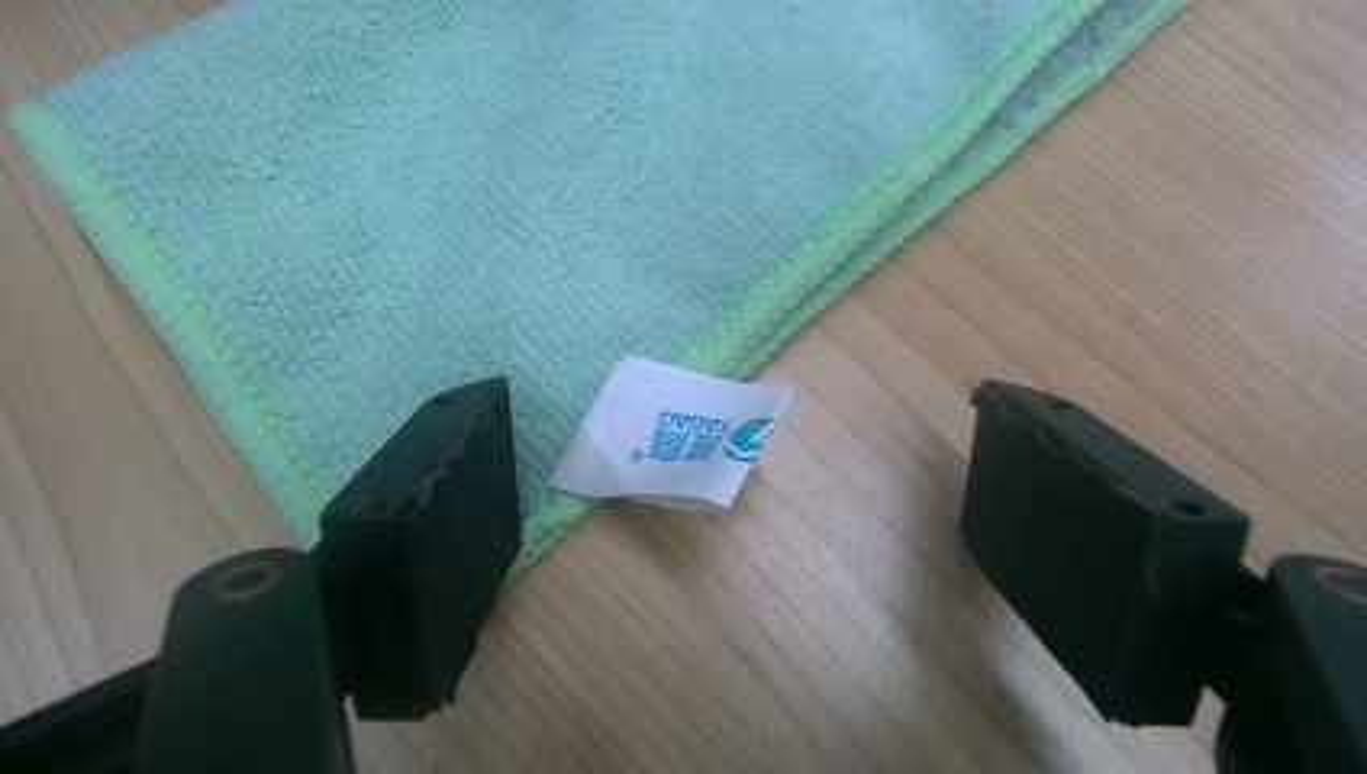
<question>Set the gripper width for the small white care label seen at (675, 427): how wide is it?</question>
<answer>2.7 cm</answer>
